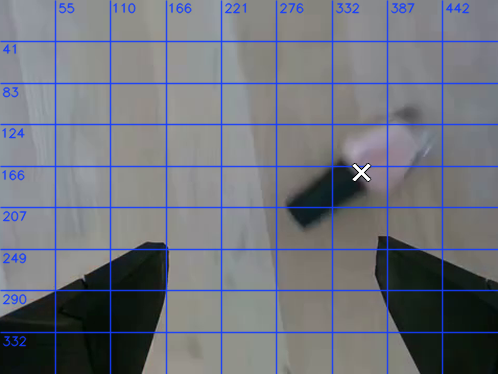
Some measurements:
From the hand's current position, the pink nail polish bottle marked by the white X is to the right.
